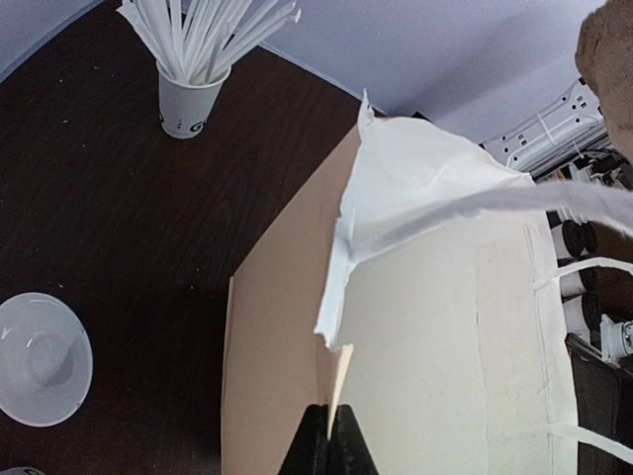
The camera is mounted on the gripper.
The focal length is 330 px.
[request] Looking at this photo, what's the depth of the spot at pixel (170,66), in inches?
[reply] 11.1in
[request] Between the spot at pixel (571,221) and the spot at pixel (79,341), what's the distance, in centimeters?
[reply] 88.7cm
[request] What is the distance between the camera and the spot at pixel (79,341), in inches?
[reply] 9.3in
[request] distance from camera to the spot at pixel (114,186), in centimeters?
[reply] 34.1cm
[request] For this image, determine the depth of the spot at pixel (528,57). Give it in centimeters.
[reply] 47.4cm
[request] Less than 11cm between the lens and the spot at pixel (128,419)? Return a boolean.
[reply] false
